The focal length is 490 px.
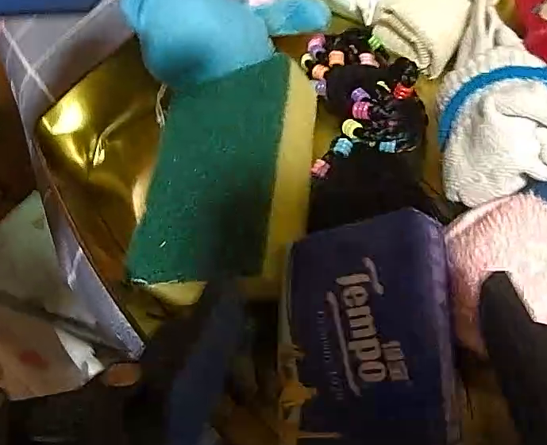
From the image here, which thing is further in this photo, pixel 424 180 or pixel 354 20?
pixel 354 20

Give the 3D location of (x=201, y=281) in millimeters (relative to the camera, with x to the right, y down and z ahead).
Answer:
(-26, 21, 172)

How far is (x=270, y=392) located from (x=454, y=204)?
0.099 m

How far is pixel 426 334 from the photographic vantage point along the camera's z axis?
127mm

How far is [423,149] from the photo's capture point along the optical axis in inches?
7.60

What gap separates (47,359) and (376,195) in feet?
1.494

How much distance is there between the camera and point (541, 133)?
141 millimetres

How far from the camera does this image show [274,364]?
183mm

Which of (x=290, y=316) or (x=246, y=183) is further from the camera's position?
(x=246, y=183)

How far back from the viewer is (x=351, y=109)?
19.4 cm

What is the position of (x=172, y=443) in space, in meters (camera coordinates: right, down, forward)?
(-0.018, 0.037, 0.075)

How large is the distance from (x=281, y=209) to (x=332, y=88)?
0.067 metres

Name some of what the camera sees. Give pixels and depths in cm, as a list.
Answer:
- tissue pack (370, 341): 13.3 cm
- pink rolled towel (545, 228): 13.5 cm

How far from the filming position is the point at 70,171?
0.827 ft

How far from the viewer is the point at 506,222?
0.463 ft

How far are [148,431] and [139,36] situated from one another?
20.8 cm

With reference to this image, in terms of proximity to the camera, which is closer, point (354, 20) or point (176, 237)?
point (176, 237)

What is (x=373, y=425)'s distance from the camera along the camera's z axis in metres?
0.126
